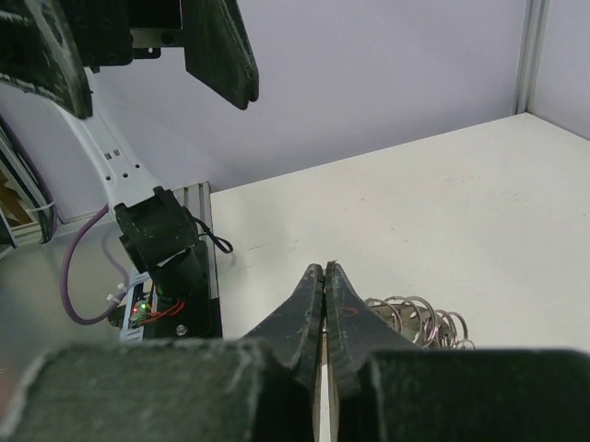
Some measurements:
Farther one, the spot at (x=259, y=266) or the spot at (x=263, y=33)? Reply in plain English.
Between the spot at (x=259, y=266) and the spot at (x=263, y=33), the greater distance from the camera belongs to the spot at (x=263, y=33).

What is the depth value of the spot at (x=2, y=235)? Round it. Reply in plain English.
The spot at (x=2, y=235) lies at roughly 71 cm from the camera.

Estimate the real-world distance between the spot at (x=221, y=146) and the spot at (x=2, y=235). Round it. Reply in plain English.
The vector from the spot at (x=221, y=146) to the spot at (x=2, y=235) has a length of 40 cm.

Work out how far the spot at (x=507, y=244) is from the camera's viewpoint. Round it. Reply in plain English.
The picture puts the spot at (x=507, y=244) at a depth of 51 cm.

